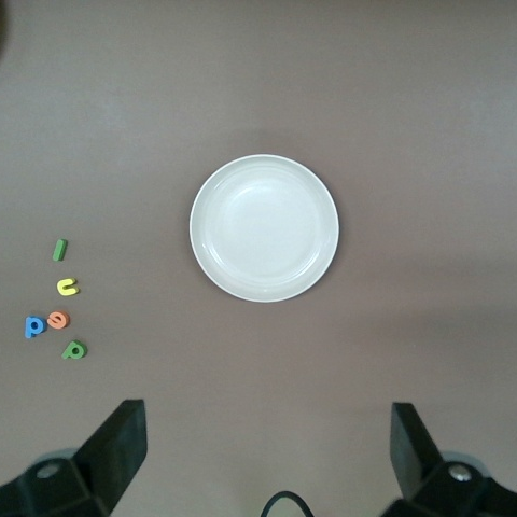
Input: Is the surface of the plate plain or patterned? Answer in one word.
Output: Plain
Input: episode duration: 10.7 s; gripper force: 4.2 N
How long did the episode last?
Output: 10.7 s
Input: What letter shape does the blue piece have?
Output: A lowercase p
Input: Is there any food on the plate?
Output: No, the plate is empty.
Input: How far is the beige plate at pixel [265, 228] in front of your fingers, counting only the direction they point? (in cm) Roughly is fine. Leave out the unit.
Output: 42
